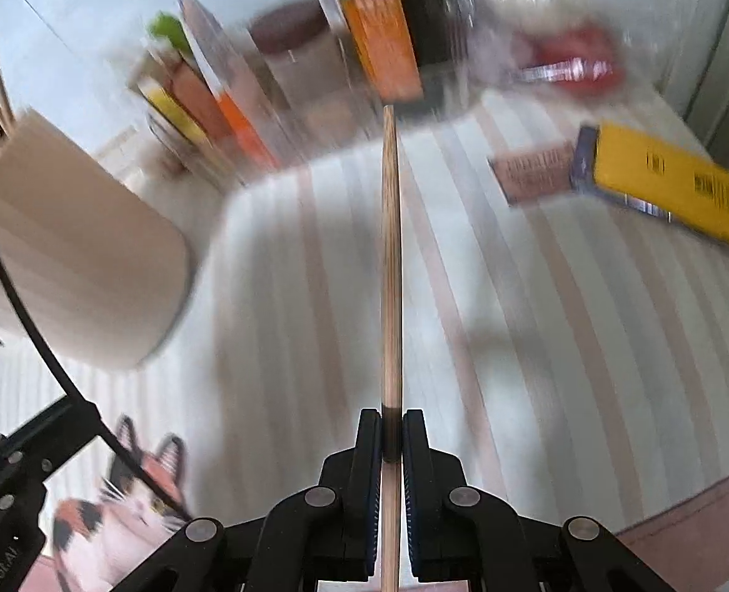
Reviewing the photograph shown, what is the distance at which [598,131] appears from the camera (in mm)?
261

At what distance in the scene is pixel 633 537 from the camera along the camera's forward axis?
0.542 ft

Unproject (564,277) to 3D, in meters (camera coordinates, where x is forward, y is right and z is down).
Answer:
(0.243, 0.138, -0.014)

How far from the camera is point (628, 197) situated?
0.777 feet

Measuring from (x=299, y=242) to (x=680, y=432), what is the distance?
0.323 m

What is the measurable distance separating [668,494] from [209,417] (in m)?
0.344

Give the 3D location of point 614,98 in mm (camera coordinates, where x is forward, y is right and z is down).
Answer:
(276, 231, -195)

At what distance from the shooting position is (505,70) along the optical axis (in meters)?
0.283

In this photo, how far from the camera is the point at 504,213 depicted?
0.899ft

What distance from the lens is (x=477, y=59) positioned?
27.5 centimetres

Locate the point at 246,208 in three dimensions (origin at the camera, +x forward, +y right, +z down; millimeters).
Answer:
(351, -113, -84)

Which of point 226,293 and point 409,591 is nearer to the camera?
point 409,591

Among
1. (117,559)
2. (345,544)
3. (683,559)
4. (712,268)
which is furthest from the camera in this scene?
(117,559)

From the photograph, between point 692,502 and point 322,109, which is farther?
point 322,109

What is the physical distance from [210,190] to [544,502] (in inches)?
16.15

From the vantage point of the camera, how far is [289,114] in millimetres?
302

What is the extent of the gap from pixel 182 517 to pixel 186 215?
296 mm

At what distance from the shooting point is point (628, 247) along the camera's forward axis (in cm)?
23.6

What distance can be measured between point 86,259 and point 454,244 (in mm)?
269

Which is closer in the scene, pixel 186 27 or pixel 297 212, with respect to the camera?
pixel 186 27

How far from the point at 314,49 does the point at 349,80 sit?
0.158 ft

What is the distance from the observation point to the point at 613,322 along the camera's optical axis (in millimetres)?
222

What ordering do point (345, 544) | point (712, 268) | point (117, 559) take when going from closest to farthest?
point (345, 544) → point (712, 268) → point (117, 559)
